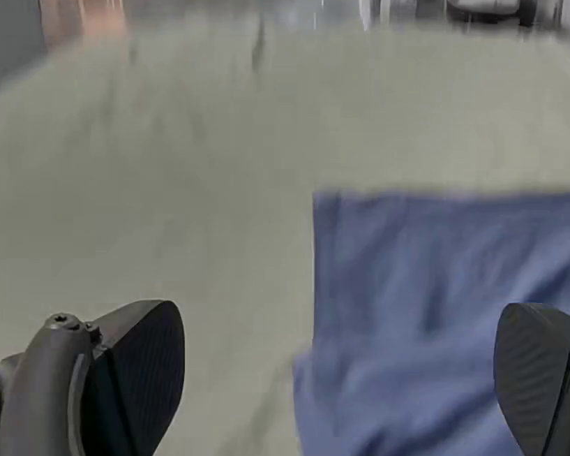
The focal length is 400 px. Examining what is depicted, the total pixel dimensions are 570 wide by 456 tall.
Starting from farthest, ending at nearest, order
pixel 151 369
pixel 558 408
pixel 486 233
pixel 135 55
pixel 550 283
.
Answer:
pixel 135 55 → pixel 486 233 → pixel 550 283 → pixel 151 369 → pixel 558 408

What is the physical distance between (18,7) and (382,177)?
2567mm

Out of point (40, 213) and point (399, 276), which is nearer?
point (399, 276)

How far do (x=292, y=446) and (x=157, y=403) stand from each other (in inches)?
7.08

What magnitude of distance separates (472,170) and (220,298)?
0.333 m

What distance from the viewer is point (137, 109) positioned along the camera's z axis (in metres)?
0.607

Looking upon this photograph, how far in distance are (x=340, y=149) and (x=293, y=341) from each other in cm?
27.7

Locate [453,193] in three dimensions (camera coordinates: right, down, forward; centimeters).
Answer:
(19.0, -3.4, 42.2)

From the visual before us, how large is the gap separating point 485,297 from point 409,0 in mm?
3538

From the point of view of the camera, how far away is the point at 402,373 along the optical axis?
275 millimetres

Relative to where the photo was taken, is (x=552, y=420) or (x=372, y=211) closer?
(x=552, y=420)

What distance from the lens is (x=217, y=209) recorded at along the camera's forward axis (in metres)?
0.424

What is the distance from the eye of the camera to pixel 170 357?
11.7 cm

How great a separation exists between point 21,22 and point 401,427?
2756 millimetres

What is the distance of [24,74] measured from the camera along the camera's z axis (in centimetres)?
78.3

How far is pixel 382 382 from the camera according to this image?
272 mm

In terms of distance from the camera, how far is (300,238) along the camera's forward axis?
0.387 m

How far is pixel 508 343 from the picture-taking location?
4.21 inches

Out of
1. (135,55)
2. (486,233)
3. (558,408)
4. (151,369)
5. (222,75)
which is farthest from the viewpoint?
(135,55)

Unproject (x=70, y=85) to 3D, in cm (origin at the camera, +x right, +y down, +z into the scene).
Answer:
(-44.9, -26.1, 71.1)

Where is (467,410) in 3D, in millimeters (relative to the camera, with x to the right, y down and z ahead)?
(118, 134, 245)

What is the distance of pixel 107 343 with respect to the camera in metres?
0.086

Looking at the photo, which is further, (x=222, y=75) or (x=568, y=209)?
(x=222, y=75)
